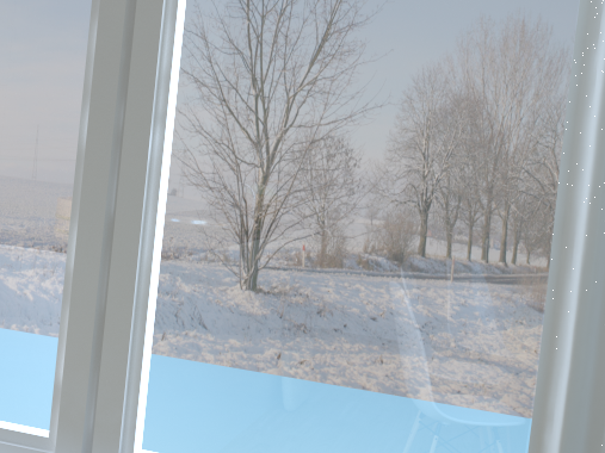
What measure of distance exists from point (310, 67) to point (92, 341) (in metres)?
0.78

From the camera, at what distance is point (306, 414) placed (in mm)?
2302

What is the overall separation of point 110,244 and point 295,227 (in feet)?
1.44

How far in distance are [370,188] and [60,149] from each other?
2.37ft

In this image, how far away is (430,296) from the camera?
2.23 m

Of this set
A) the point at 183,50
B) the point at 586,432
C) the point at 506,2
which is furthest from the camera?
the point at 183,50

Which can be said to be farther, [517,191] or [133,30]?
[133,30]

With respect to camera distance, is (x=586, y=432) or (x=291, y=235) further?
(x=291, y=235)

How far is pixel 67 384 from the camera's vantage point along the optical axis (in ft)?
7.83

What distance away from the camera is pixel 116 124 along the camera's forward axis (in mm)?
2345

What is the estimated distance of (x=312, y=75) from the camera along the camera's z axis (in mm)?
2262

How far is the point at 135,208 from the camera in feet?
7.64

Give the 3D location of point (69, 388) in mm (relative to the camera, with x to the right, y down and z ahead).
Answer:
(-526, 366, 2384)

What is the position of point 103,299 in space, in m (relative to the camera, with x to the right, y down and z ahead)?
(-0.45, 0.17, 2.40)

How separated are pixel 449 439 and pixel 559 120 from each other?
26.9 inches

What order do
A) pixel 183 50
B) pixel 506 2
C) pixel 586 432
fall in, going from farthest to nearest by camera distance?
pixel 183 50
pixel 506 2
pixel 586 432

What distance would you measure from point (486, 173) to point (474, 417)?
1.63 ft

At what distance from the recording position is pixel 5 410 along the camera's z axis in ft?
8.07

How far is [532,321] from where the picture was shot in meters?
2.19

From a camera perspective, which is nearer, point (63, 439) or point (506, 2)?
point (506, 2)

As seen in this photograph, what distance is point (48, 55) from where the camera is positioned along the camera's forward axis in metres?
2.39

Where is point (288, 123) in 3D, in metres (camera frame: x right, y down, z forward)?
(-0.03, -0.22, 2.28)

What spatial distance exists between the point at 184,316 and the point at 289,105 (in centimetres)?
52
